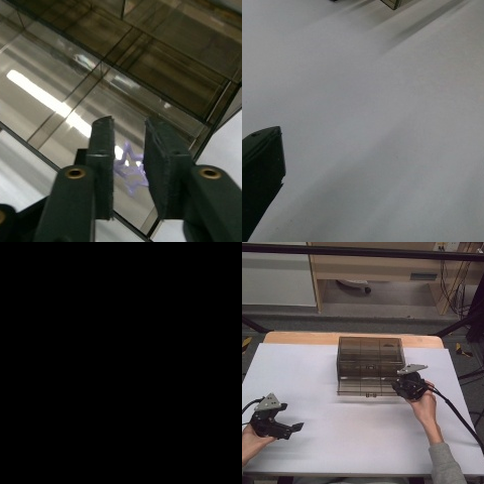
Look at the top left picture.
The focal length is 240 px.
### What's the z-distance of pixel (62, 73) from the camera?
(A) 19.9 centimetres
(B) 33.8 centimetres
A

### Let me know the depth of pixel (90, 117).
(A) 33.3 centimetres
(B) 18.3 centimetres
B

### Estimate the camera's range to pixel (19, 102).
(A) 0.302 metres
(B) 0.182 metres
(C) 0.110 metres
B

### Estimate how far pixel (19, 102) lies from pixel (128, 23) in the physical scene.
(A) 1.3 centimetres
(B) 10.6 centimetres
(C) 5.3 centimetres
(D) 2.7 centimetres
B

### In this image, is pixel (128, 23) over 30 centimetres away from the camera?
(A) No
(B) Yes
A

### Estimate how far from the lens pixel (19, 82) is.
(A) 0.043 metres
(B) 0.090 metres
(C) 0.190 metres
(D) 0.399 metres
C

